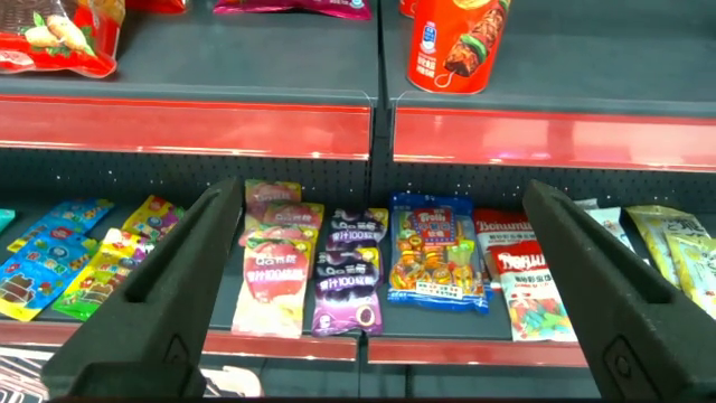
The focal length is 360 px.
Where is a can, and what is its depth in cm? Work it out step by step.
Pixel: (459, 26)
Edges: (411, 37), (497, 49)
Span in pixels = √((497 - 411)² + (49 - 37)²) = 87 px
True span ≈ 6.1 cm
Distance from the camera = focal length · true span / span in pixels = 360 · 6.1 / 87 = 25.2 cm
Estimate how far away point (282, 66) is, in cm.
29.9
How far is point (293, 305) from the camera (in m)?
0.58
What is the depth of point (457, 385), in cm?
90.6
